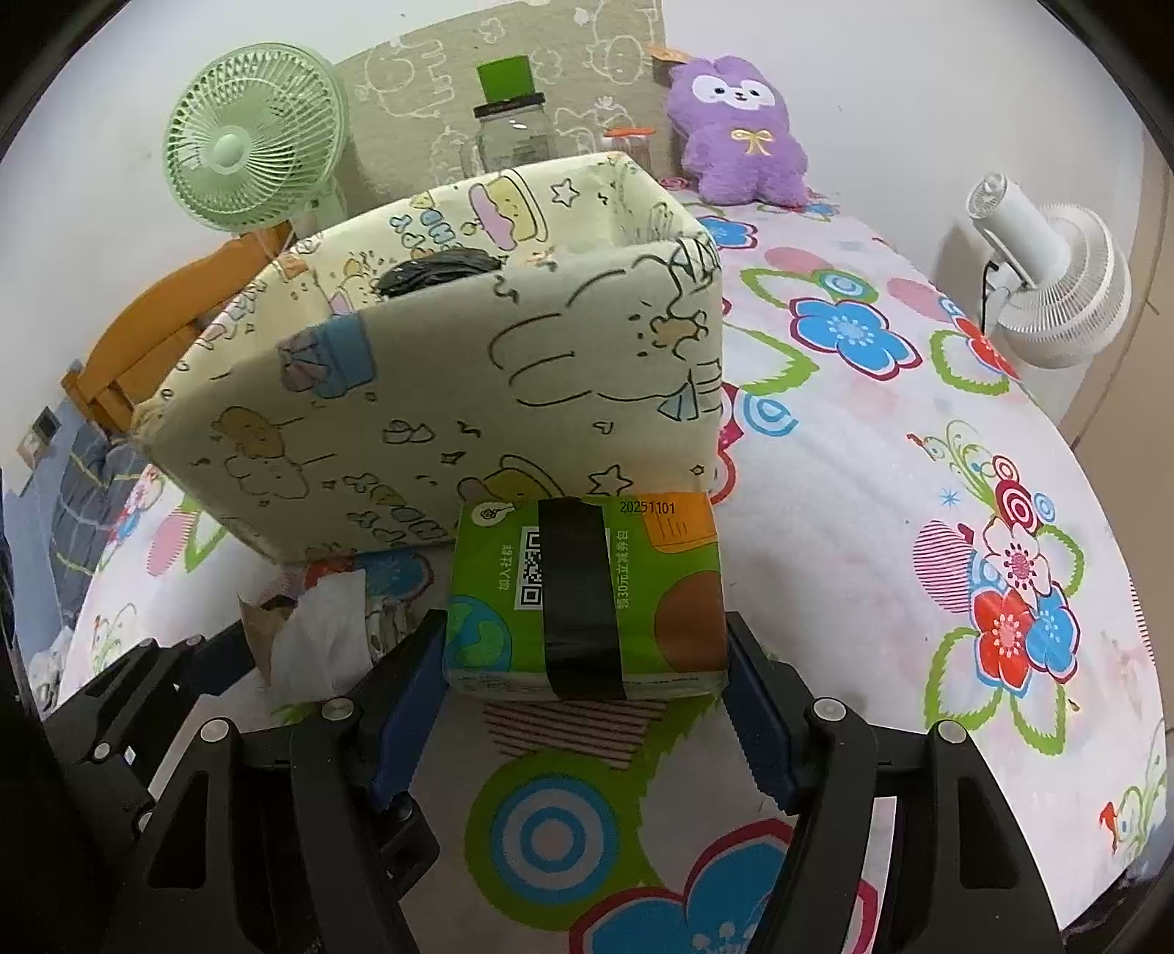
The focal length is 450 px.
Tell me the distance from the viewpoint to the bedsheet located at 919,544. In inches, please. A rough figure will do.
5 in
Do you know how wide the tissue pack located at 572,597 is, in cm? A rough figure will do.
7 cm
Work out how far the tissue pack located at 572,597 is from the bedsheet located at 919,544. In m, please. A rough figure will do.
0.13 m
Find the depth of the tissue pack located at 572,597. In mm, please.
108 mm
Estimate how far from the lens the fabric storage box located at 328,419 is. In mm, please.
107 mm
